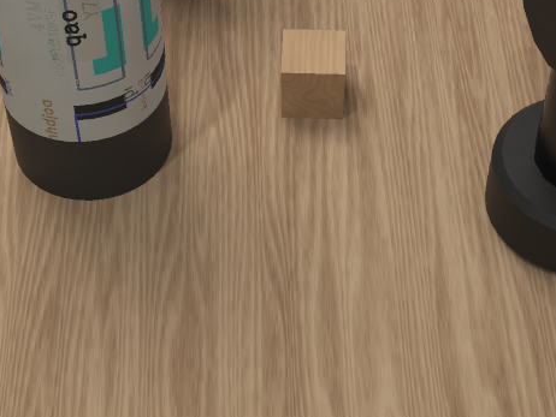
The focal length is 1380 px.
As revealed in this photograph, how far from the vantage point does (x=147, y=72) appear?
1.982 ft

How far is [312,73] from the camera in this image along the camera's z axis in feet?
2.146

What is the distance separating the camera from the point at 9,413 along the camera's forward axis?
0.567 m

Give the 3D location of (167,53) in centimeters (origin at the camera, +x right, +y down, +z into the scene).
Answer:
(-5.6, -7.9, 70.7)

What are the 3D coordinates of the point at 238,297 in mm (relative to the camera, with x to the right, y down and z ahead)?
(-17, 39, 606)

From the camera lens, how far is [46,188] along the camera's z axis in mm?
644

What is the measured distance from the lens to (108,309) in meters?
0.602

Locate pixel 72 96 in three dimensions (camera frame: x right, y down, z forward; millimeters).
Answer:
(-88, -48, 591)

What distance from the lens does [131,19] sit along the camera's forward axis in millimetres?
575

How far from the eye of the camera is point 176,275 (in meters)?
0.614

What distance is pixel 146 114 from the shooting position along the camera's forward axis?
0.620m

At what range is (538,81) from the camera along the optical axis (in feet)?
2.277
